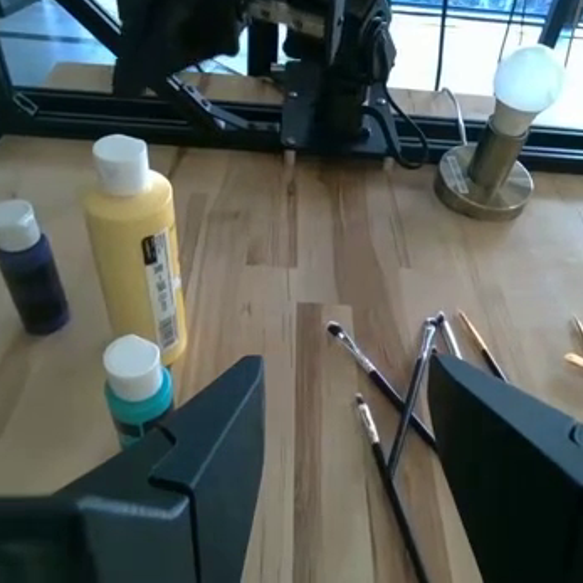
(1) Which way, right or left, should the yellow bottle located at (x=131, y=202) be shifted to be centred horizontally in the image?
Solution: right
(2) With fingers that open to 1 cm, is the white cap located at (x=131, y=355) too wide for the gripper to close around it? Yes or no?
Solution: yes
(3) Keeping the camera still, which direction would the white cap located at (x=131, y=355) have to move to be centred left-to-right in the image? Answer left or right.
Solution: right
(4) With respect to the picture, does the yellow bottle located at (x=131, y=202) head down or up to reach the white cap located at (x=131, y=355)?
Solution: down
